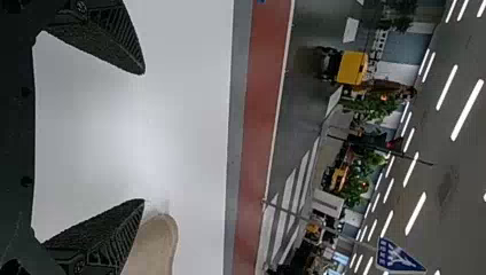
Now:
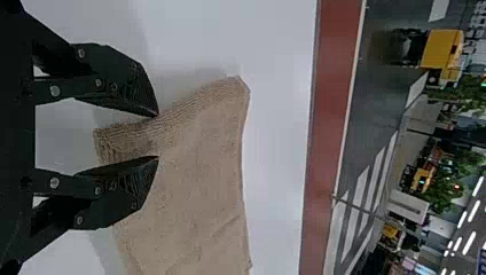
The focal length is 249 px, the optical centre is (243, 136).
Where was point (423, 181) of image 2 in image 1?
[339, 180]
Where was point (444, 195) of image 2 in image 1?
[355, 191]
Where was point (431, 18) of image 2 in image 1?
[345, 40]
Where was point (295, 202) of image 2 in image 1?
[215, 232]
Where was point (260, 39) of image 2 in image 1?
[167, 74]
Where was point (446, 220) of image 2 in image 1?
[357, 212]
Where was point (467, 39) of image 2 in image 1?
[370, 59]
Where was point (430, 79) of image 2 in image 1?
[344, 92]
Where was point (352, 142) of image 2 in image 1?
[280, 148]
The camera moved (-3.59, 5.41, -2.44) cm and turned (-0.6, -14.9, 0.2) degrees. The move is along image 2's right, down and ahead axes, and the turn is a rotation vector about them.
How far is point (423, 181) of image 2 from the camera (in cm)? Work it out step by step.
Match in image 1: (339, 180)
Lens distortion: small
With the camera's turn undone = (339, 180) rotated by (0.6, 14.9, -0.2) degrees = (424, 183)
Disparity in y = 183 - 181 = 2 px, too small to triangulate
Depth by eye ~ 765.1 cm
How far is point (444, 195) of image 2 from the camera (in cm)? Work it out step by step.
Match in image 1: (355, 191)
Lens distortion: small
With the camera's turn undone = (355, 191) rotated by (0.6, 14.9, -0.2) degrees = (445, 197)
Disparity in y = 197 - 195 = 2 px, too small to triangulate
Depth by eye ~ 829.5 cm
